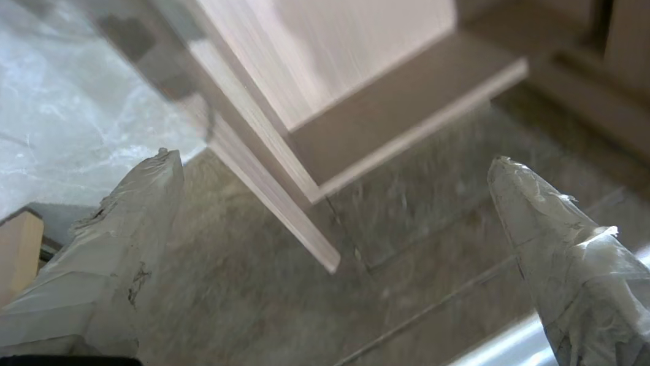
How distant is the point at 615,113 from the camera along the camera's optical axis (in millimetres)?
453

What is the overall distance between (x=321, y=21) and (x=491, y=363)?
422mm

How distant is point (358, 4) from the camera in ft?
1.524

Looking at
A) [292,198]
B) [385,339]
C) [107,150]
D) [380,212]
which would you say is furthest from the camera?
[107,150]

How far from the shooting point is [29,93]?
24.17 inches

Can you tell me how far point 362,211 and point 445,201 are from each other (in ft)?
0.379

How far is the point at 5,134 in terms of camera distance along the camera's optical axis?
0.643 m

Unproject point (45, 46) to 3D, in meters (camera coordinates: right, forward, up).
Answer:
(-0.422, 0.582, 0.205)

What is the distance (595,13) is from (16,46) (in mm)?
752

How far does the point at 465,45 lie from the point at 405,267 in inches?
11.18

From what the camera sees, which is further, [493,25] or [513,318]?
[493,25]

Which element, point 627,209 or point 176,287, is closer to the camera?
point 627,209

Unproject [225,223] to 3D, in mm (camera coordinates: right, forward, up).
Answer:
(-171, 672, -70)

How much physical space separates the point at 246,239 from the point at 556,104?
482 millimetres

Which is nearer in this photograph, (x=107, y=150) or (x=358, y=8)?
(x=358, y=8)

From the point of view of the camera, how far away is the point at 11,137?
648 millimetres

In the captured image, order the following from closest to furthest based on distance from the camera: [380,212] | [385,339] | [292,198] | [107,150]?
[292,198]
[385,339]
[380,212]
[107,150]

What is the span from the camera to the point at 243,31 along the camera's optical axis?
438 mm

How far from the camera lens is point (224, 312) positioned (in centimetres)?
57.4

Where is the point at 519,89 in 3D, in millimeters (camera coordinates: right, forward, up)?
(273, 574, 130)

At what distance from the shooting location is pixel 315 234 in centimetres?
41.0

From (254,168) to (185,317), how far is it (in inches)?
15.03

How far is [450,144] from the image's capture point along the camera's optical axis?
57.5 cm
